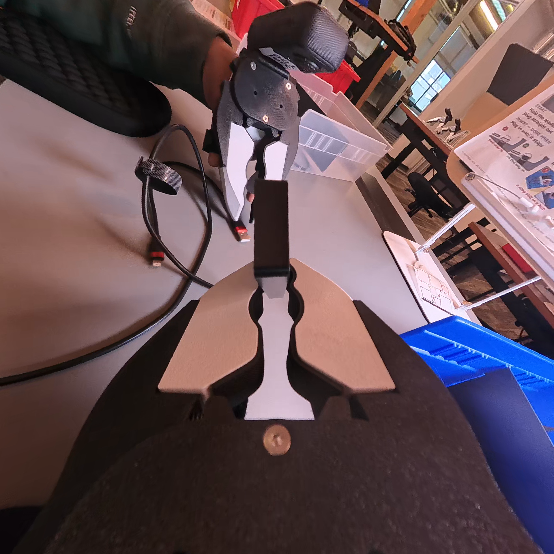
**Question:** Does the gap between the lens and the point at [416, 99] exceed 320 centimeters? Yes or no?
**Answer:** yes

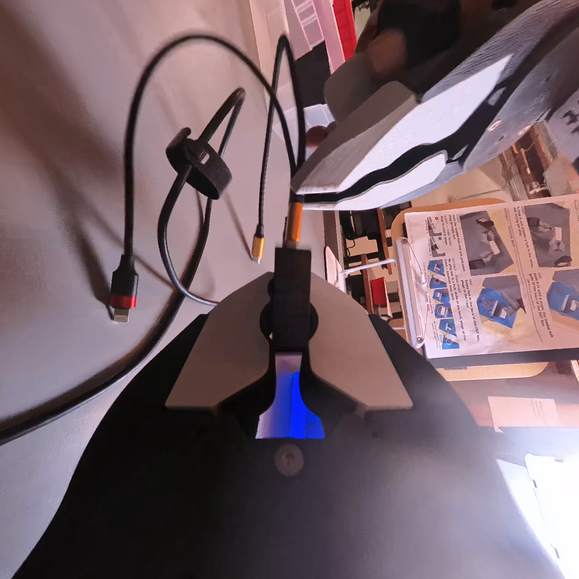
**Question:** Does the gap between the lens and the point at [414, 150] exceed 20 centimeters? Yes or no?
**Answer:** no

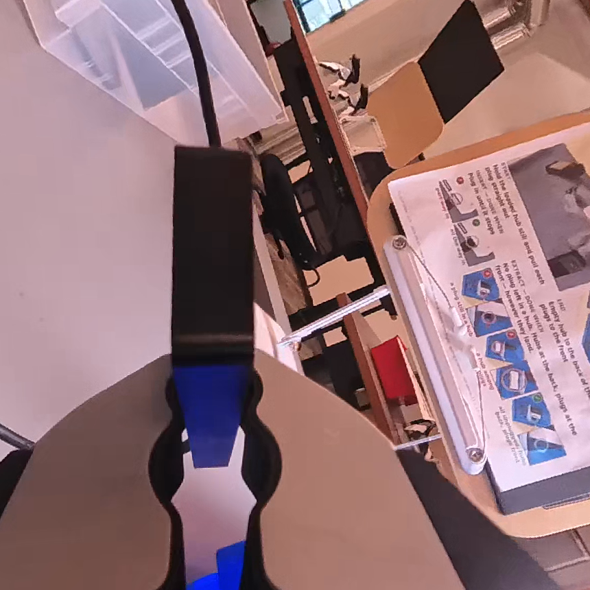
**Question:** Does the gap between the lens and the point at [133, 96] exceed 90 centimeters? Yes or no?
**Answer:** no

